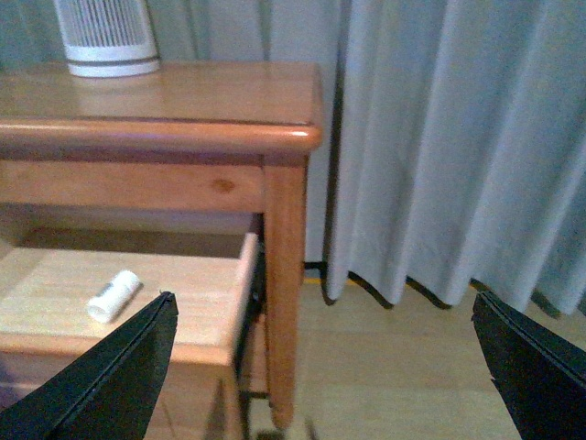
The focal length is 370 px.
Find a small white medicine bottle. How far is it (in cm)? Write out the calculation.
Location: (114, 295)
Edges: (104, 287), (125, 307)
Apparent span = sqrt((125 - 104)**2 + (307 - 287)**2) = 29 px
Physical span ~ 3.0 cm
Depth = focal length * physical span / apparent span = 370 * 3.0 / 29 = 38.3 cm
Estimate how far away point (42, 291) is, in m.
0.42
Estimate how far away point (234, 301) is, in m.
0.32
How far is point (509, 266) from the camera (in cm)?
77.7
